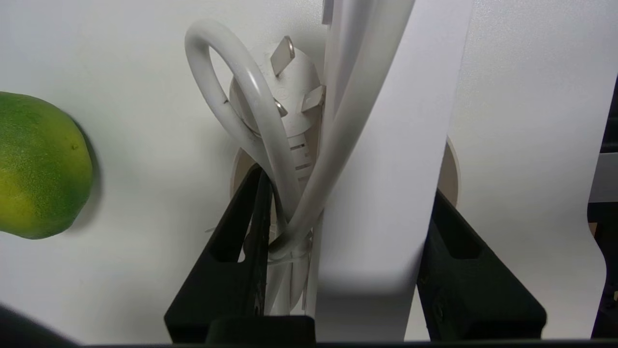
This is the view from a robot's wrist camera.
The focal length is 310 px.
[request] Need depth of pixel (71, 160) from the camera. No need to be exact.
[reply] 7 inches
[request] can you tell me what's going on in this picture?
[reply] a black gripper is around a white boxy object and a bundled white cord, with a round green fruit off to the left.
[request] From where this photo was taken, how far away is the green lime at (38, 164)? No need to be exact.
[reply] 7 inches
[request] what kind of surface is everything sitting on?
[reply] it's a plain, smooth, whitish surface.
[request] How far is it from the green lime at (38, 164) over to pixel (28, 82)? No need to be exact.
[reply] 3 inches
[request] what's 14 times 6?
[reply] 14 times 6 is 84.
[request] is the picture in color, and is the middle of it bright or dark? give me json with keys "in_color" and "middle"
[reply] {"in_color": true, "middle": "bright"}
